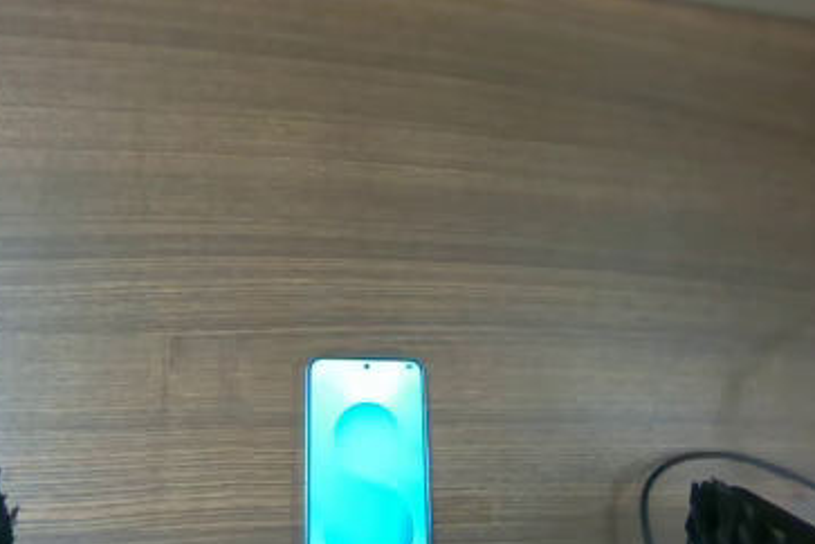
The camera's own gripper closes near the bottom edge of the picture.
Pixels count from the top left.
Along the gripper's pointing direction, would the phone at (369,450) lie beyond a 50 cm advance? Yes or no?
No
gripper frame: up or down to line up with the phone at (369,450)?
Down
